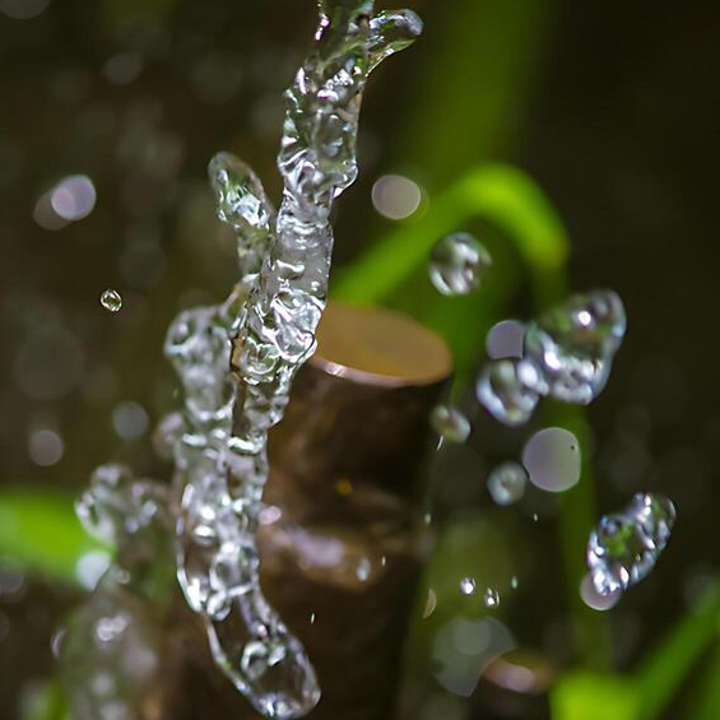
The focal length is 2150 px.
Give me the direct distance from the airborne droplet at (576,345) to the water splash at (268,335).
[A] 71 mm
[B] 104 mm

[A]

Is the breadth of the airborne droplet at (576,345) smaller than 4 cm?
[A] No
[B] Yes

[B]

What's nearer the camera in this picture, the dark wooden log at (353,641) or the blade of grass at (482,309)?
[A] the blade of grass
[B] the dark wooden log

[B]

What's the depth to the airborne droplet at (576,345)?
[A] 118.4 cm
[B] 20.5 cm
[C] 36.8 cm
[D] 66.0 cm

[C]

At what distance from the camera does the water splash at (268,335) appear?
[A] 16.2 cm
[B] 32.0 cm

[B]

